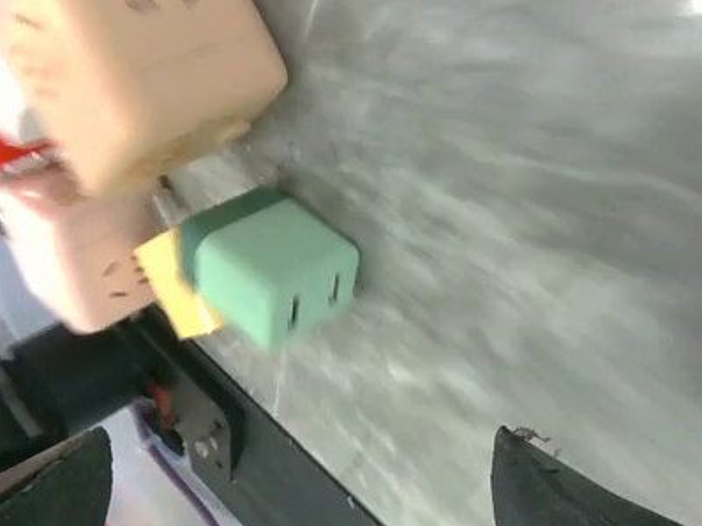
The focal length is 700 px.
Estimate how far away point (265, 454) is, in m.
0.359
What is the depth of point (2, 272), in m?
0.622
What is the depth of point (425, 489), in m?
0.263
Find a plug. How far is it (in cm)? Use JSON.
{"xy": [74, 242], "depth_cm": 27.5}
